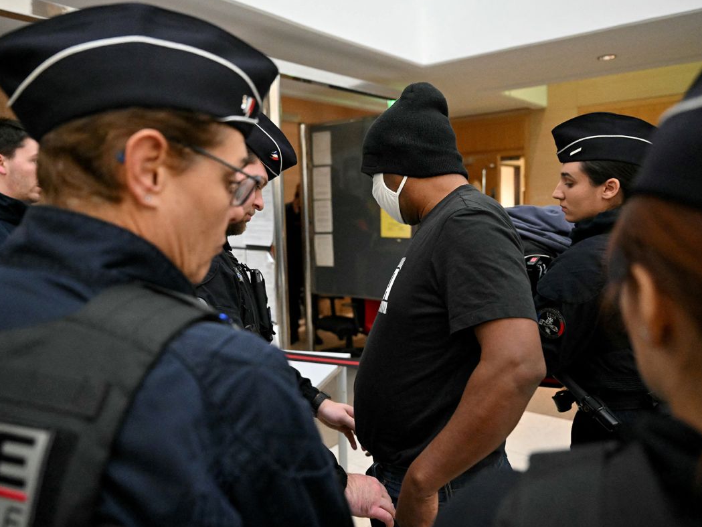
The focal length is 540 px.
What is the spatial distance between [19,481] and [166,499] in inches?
5.4

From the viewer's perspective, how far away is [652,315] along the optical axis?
0.47m

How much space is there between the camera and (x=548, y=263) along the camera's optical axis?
217 cm

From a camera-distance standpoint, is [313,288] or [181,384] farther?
[313,288]

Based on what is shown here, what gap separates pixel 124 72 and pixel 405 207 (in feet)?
3.48

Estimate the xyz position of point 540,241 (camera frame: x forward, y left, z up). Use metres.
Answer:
(2.30, -0.80, 0.09)

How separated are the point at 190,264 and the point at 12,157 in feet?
7.11

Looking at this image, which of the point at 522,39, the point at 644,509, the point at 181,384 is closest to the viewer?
the point at 644,509

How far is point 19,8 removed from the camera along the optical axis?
6.78 ft

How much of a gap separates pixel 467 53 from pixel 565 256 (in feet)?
10.6

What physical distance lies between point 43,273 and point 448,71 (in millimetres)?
4934

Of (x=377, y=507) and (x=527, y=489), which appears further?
(x=377, y=507)

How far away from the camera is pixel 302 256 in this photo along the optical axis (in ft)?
16.8

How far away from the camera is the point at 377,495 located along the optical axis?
116cm

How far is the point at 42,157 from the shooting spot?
2.16 ft

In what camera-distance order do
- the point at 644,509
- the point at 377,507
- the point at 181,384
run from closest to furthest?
the point at 644,509 → the point at 181,384 → the point at 377,507

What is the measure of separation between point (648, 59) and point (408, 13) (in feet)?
7.42

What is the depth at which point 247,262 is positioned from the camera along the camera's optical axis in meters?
3.63

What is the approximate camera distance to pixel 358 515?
1.16m

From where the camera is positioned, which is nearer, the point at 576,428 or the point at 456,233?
the point at 456,233

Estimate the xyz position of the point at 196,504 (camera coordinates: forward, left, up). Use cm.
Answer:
(51, 15, -23)

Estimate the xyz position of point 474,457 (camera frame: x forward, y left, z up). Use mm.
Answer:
(1236, -280, -441)

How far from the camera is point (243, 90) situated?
71 centimetres
